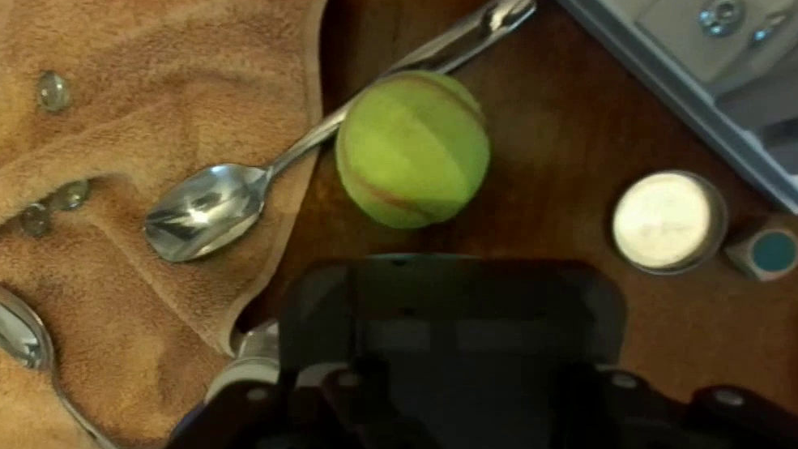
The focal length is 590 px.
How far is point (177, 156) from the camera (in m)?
0.294
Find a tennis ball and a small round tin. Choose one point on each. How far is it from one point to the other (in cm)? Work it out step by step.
Tennis ball: pixel (413, 147), depth ≈ 21.5 cm
Small round tin: pixel (672, 209), depth ≈ 25.6 cm
Offset in the image plane ≈ 11.7 cm
Depth offset = 25.6 - 21.5 = 4.1 cm
Distance = √(offset in the image plane² + depth offset²) = √(11.7² + 4.1²) = 12.4 cm
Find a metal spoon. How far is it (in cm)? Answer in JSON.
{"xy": [200, 217], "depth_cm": 28.8}
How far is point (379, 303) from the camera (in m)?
0.150
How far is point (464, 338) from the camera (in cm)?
14.2
